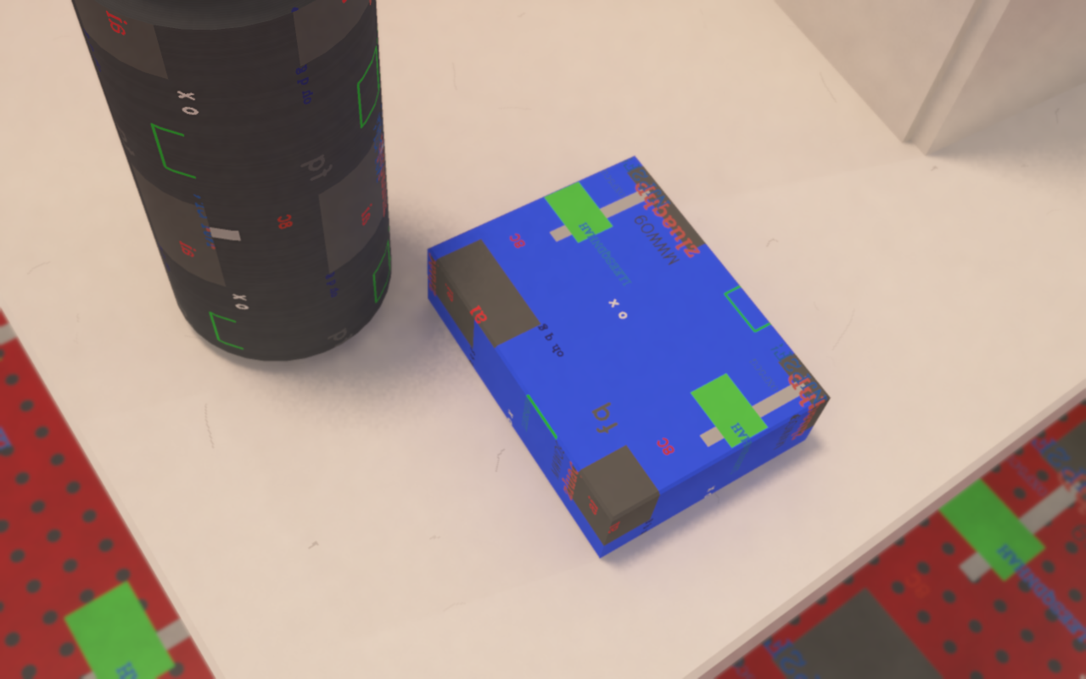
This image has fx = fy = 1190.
Prompt: Which one's nearer, the box at (x=621, y=351) or point (x=125, y=175)? Tell me briefly.
Response: The box at (x=621, y=351), it seems.

Prompt: Which one's nearer, point (x=185, y=184) or point (x=222, y=318)? Tell me briefly.
Response: Point (x=185, y=184), it seems.

Prompt: Which one's nearer, point (x=1023, y=462) or point (x=347, y=17)? Tell me briefly.
Response: Point (x=347, y=17), it seems.

